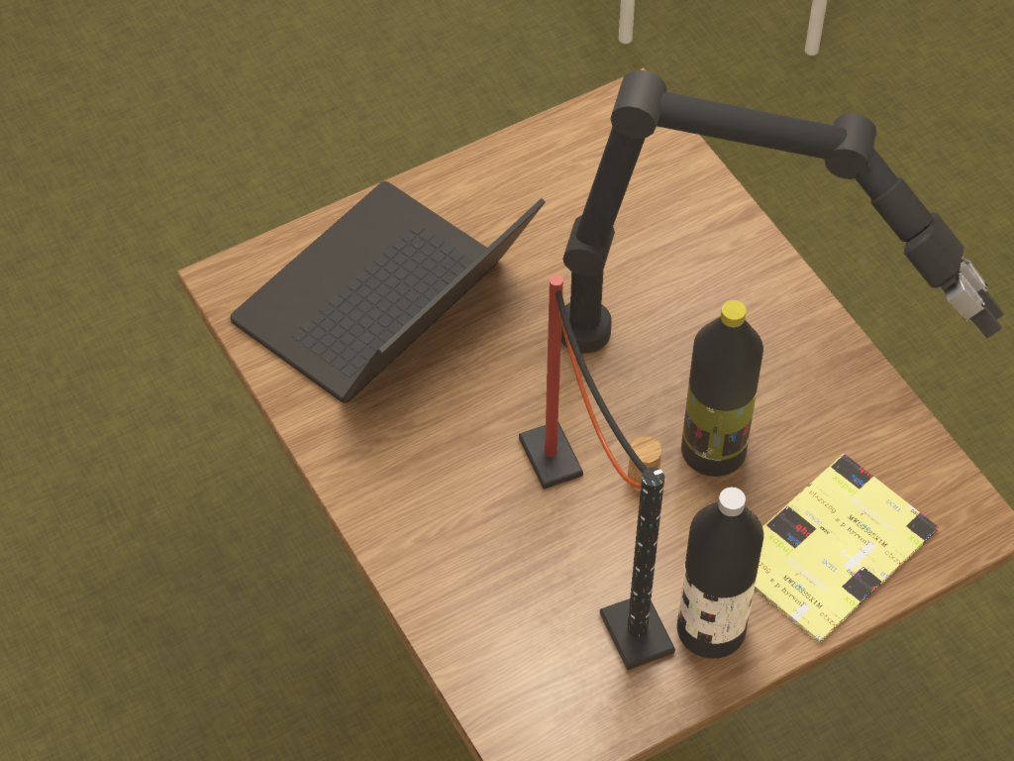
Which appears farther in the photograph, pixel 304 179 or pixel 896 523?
pixel 304 179

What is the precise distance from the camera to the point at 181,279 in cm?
310.3

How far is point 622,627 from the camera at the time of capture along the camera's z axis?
2761mm

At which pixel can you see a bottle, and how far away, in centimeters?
(719,576), 258.5 centimeters

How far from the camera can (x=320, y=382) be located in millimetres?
2982

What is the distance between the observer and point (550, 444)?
288.4cm

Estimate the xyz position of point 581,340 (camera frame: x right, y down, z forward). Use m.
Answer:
(0.103, -0.055, 2.998)

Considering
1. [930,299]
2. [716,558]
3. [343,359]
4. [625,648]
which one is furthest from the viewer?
[930,299]

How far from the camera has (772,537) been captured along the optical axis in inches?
111.98

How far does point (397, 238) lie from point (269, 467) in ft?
2.839

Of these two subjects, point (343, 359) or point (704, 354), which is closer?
point (704, 354)

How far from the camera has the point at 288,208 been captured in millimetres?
4208

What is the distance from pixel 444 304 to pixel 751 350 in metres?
0.461

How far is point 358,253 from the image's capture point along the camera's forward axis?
3.110 m

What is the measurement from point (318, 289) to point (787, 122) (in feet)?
2.432

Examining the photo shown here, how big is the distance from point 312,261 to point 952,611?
132.0cm

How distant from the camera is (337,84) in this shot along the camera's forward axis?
14.414 ft

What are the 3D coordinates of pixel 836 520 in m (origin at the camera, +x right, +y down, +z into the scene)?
(0.431, 0.183, 2.859)
